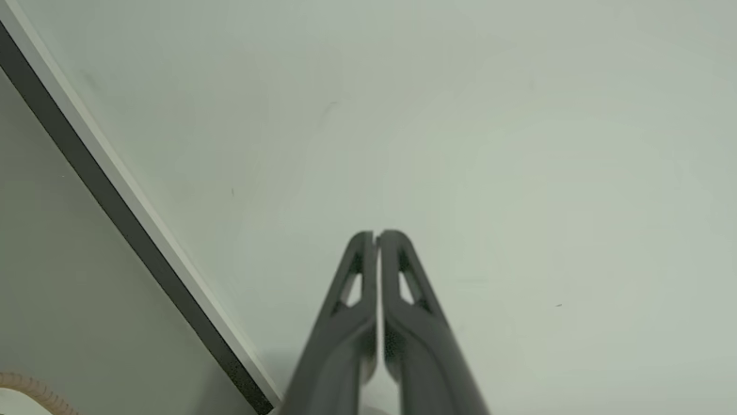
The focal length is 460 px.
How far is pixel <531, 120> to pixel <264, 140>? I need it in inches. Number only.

13.4

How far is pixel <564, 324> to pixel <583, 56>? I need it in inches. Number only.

16.9

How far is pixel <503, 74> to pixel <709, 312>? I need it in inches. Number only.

20.7

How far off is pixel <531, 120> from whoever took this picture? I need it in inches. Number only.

22.2

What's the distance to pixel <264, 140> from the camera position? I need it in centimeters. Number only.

60.1

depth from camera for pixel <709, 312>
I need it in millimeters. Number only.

709

